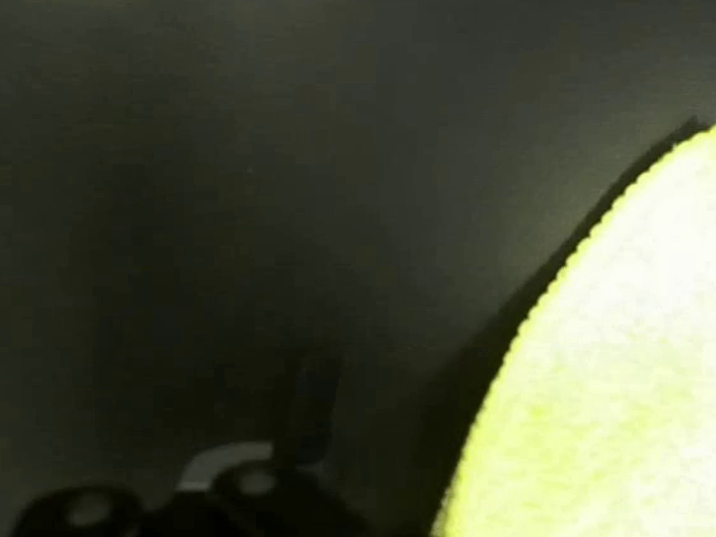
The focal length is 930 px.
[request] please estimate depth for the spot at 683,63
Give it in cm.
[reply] 17.2 cm or so.
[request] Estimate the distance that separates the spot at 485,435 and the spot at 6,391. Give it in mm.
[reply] They're about 83 mm apart.
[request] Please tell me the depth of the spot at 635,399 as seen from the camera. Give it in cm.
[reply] The camera is 17.5 cm from the spot at 635,399.
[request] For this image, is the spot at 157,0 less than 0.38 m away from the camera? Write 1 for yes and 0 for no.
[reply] 1
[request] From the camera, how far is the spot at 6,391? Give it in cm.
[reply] The spot at 6,391 sits about 15.6 cm away.
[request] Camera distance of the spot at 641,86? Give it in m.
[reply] It's 0.171 m away.
